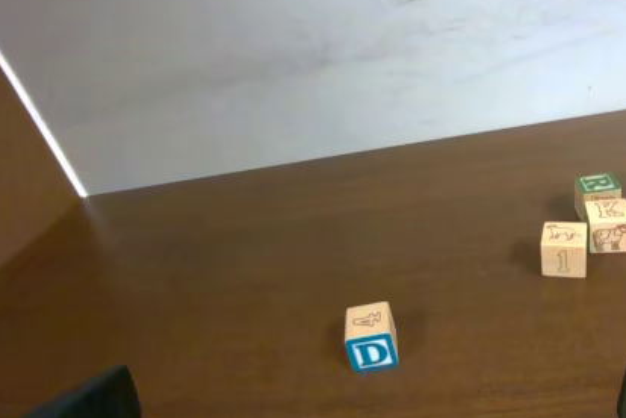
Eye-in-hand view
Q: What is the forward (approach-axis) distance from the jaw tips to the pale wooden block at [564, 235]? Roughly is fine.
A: 238 mm.
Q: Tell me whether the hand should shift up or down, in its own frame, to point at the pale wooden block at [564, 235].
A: Down.
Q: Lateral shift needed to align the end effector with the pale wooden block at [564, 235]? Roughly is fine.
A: 129 mm right.
